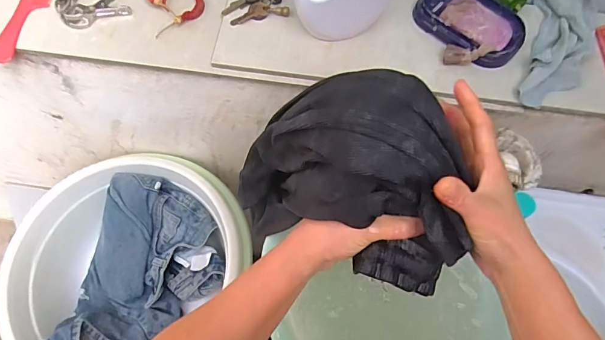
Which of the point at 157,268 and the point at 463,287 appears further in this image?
the point at 157,268

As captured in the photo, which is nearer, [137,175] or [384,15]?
[384,15]

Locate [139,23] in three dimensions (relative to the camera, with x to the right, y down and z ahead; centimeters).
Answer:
(-22.8, -20.5, 56.0)

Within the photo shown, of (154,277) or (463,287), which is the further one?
(154,277)

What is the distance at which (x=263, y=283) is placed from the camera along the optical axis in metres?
0.342

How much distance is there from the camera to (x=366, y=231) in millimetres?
346

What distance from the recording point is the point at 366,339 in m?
0.554

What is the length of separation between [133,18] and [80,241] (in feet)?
1.479

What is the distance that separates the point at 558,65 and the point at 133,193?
70.0 cm

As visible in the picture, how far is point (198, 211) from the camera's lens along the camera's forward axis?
760 millimetres

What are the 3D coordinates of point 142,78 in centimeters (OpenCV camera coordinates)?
(-23.1, -13.2, 57.8)

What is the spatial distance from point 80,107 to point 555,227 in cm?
83.6

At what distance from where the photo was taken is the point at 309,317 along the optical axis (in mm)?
547

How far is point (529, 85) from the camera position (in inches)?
21.17

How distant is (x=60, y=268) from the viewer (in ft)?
2.466

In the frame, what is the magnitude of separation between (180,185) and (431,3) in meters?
0.536

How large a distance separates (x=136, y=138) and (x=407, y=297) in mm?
543

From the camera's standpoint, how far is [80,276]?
786 mm

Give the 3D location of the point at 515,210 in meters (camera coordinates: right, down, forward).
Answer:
(0.166, 0.031, 0.326)

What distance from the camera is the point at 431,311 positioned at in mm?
571

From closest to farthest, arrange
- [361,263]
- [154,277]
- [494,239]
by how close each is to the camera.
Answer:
[494,239] → [361,263] → [154,277]

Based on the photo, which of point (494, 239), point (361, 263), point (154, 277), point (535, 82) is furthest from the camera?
point (154, 277)

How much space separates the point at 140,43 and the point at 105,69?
0.066m
